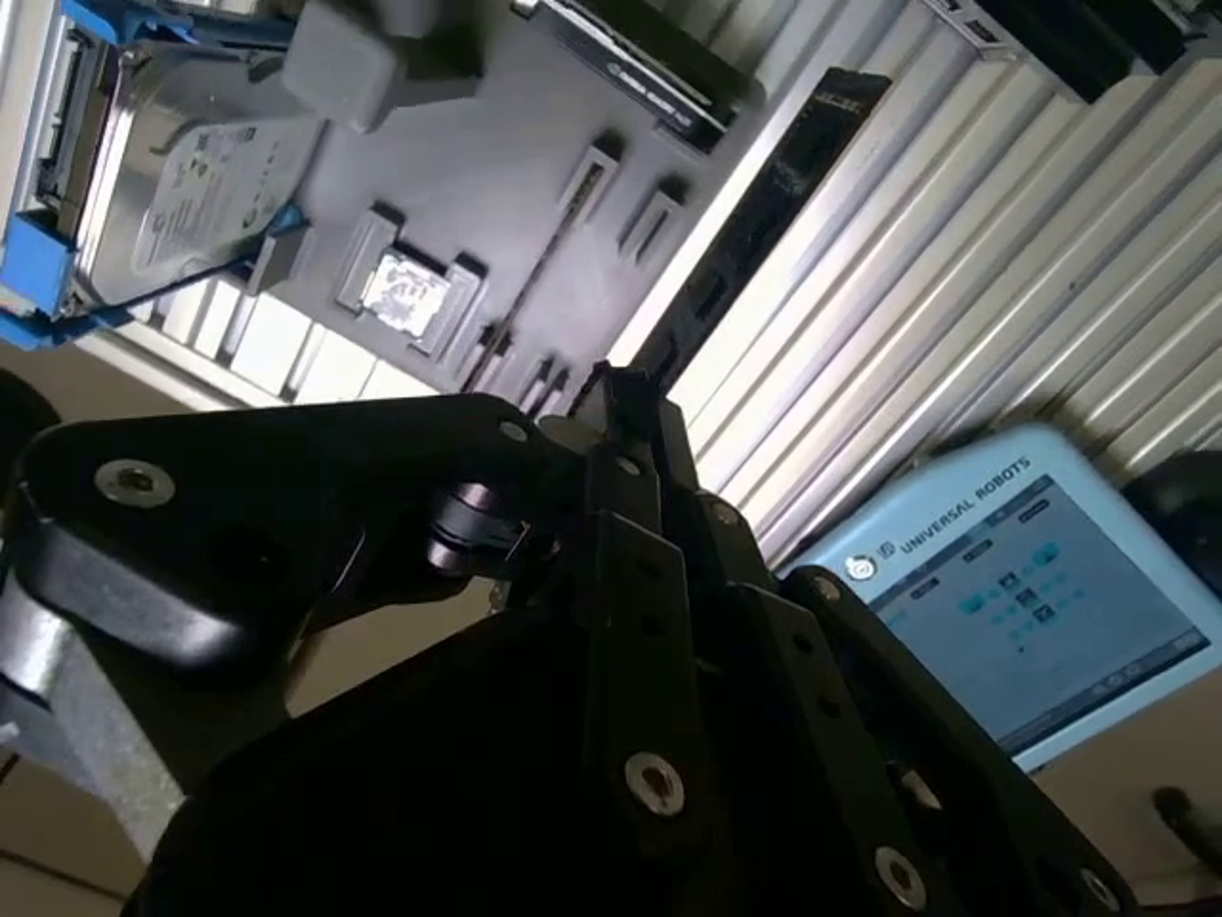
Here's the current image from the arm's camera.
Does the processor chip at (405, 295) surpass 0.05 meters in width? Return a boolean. False
